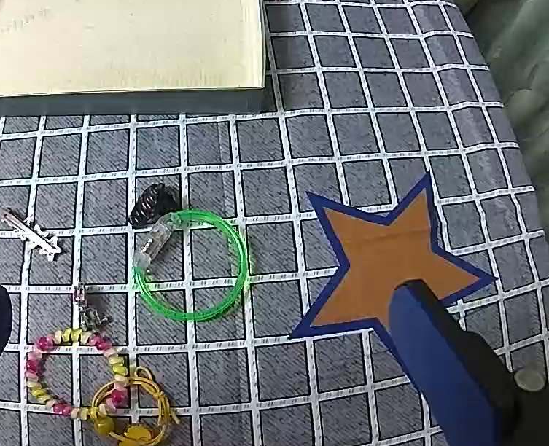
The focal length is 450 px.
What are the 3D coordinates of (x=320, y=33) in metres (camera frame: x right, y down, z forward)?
(0.047, -0.173, 0.388)

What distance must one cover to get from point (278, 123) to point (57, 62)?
0.20 m

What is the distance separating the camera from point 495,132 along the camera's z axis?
1.222 feet

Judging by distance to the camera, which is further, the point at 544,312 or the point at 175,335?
the point at 544,312

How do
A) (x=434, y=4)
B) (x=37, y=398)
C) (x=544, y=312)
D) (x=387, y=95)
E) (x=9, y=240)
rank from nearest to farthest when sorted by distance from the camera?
1. (x=37, y=398)
2. (x=9, y=240)
3. (x=544, y=312)
4. (x=387, y=95)
5. (x=434, y=4)

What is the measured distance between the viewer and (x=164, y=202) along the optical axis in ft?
1.01

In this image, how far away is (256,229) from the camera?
1.048ft

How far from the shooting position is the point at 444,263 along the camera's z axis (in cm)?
32.9

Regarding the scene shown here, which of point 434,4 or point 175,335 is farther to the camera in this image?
point 434,4

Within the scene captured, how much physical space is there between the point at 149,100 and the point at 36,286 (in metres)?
0.16

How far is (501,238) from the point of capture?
339mm

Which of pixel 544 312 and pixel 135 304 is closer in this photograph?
pixel 135 304

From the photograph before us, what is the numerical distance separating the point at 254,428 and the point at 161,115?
24.4cm

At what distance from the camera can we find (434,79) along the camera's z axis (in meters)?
0.39

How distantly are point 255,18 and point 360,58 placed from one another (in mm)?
103

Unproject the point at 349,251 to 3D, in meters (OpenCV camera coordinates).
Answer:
(0.054, 0.021, 0.322)

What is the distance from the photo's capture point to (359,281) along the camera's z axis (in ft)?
1.04

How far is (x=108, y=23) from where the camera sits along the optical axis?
363mm

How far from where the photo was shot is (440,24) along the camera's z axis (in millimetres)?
409

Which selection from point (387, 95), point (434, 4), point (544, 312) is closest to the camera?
point (544, 312)

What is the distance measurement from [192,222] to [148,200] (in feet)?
0.11

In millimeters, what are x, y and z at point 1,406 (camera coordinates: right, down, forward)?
(-181, 137, 254)

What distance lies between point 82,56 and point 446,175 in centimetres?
32.9
